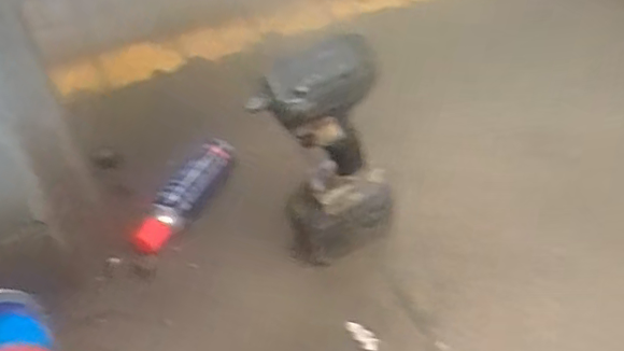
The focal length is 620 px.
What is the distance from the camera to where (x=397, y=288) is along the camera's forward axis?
28.98 inches

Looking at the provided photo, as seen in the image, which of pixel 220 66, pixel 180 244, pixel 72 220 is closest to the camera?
pixel 72 220

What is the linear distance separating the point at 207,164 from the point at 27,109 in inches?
11.06

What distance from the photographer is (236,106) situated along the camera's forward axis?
1168 millimetres

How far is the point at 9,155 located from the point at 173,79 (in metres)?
0.69

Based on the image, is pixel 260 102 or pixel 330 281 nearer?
pixel 260 102

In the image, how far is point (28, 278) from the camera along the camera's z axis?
74.0cm

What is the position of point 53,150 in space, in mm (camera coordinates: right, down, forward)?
(-282, -28, 673)

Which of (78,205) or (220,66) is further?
(220,66)

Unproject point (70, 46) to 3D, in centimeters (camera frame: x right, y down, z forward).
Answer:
(-51.5, -27.4, 131.6)

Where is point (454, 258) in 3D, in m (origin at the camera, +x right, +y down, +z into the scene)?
(0.174, 0.101, 0.752)

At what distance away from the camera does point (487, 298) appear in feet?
2.29

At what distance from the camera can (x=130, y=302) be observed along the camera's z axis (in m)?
0.76

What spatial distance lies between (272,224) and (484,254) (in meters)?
0.27

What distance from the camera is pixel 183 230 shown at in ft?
2.69

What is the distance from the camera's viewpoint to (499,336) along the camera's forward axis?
67.0 centimetres

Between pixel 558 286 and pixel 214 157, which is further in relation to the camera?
pixel 214 157

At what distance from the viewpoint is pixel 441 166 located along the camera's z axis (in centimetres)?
88.6

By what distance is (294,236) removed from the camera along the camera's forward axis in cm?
77.8

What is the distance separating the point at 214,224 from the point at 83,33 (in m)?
0.68

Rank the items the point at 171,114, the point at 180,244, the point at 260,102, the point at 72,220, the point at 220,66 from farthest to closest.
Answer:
1. the point at 171,114
2. the point at 220,66
3. the point at 180,244
4. the point at 72,220
5. the point at 260,102

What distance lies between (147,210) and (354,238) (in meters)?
0.28

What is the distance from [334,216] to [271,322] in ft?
0.48
